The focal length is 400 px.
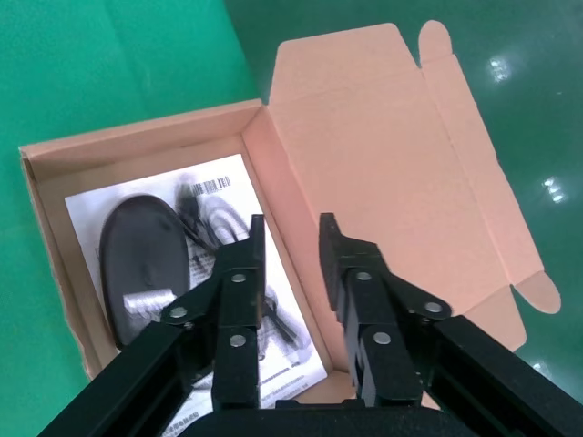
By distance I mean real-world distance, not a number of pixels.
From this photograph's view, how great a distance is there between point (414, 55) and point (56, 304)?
370 mm

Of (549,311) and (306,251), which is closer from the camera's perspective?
(306,251)

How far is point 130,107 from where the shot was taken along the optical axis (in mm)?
324

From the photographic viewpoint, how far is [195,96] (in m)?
0.35

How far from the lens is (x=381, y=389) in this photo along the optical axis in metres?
0.08

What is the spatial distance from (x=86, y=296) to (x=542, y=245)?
1.389 feet

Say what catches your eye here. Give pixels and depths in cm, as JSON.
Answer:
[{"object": "white printed sheet", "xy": [222, 186], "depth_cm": 33.2}, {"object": "box", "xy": [146, 137], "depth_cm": 28.4}, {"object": "mouse", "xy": [141, 259], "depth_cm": 28.6}]

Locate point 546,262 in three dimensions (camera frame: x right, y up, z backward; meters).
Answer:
(0.255, -0.045, -0.409)

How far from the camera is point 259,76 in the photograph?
15.03 inches

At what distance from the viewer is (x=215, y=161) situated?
333 millimetres

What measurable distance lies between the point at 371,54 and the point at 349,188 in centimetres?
12.6

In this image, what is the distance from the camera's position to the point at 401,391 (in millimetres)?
77

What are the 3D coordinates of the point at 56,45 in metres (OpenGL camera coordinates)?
(-0.189, 0.139, -0.310)

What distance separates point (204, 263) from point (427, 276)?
0.19 m

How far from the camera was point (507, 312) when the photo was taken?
37.2 cm

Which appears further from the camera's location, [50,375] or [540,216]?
[540,216]

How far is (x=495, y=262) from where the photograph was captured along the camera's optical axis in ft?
1.25

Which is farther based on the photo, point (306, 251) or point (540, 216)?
point (540, 216)
